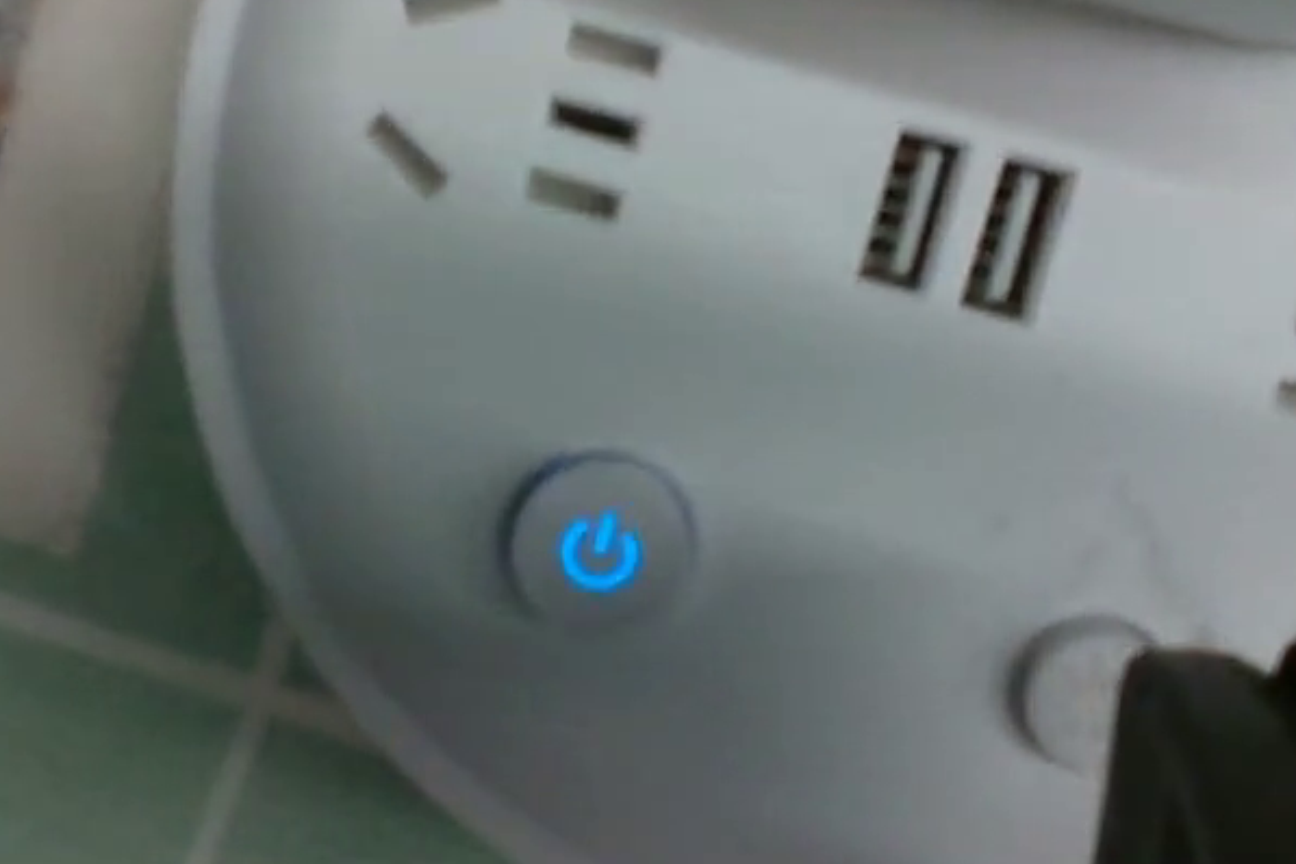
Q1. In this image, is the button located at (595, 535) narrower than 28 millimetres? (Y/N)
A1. Y.

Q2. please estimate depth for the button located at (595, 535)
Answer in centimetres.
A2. The camera is 16.5 centimetres from the button located at (595, 535).

